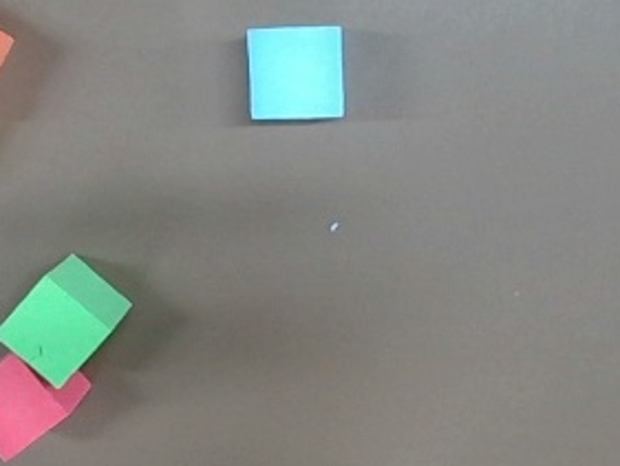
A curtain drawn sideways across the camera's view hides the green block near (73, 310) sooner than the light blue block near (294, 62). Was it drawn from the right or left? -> left
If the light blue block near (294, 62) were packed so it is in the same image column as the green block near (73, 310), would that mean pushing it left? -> yes
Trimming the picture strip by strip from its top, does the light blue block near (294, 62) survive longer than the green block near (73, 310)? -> no
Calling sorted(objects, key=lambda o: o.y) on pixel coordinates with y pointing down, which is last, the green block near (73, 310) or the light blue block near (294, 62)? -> the green block
